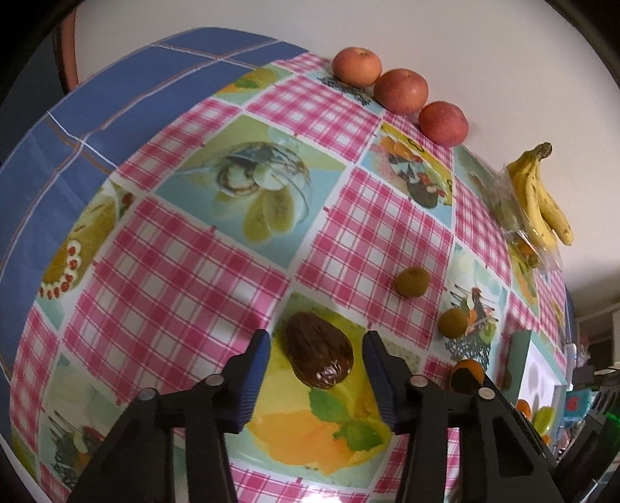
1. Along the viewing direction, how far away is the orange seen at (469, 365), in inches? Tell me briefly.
The depth is 5.7 in.
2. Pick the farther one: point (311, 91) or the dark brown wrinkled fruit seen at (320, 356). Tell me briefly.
Point (311, 91), I'd say.
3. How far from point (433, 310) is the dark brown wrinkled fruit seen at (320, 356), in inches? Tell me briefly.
Straight line: 4.7 in.
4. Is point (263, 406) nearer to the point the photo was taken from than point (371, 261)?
yes
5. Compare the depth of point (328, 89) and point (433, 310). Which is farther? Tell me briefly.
Probably point (328, 89).
